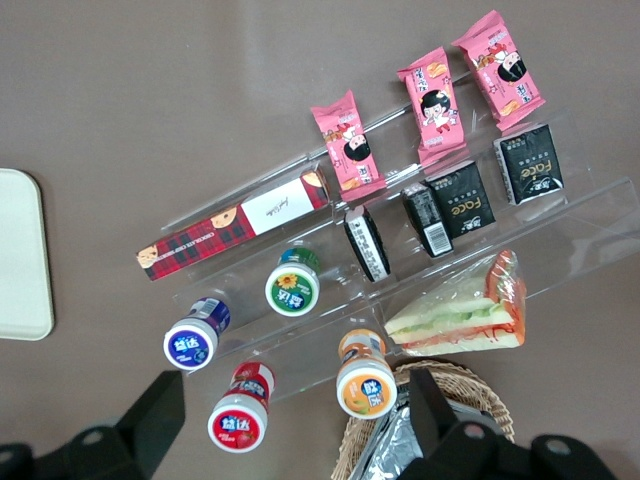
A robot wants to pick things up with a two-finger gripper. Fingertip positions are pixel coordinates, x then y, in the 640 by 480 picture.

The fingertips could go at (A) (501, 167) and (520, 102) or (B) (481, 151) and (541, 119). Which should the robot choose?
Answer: B

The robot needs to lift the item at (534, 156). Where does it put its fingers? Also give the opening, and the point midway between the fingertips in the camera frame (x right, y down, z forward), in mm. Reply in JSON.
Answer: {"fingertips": [[484, 176], [555, 141]], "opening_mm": 84, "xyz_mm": [219, -91, 430]}

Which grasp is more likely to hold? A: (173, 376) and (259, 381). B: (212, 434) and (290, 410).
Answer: B

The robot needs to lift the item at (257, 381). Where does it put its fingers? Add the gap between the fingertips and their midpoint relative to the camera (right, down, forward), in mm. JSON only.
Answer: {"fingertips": [[207, 396], [278, 421]], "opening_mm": 76, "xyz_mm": [-83, 173, 392]}

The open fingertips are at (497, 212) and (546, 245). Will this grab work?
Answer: No

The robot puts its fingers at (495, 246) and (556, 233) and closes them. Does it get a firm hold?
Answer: No

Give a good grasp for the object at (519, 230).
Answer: [[518, 216], [526, 242]]

